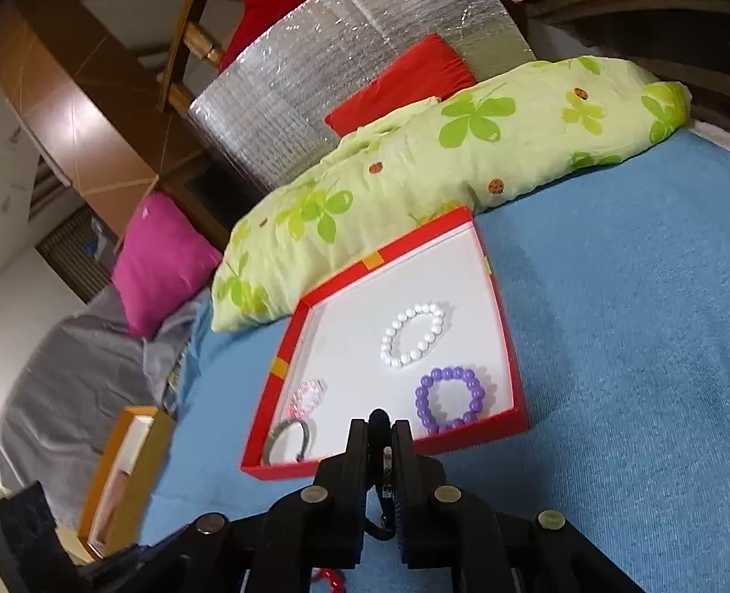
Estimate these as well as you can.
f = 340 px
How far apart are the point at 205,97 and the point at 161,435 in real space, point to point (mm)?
994 mm
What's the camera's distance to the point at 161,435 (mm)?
544 mm
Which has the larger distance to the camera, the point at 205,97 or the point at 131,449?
the point at 205,97
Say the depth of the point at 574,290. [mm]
228 mm
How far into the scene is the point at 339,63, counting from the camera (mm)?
798 mm
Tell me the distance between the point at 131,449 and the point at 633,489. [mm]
850 mm
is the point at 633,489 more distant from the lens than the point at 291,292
no
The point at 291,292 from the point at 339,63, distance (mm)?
736 mm
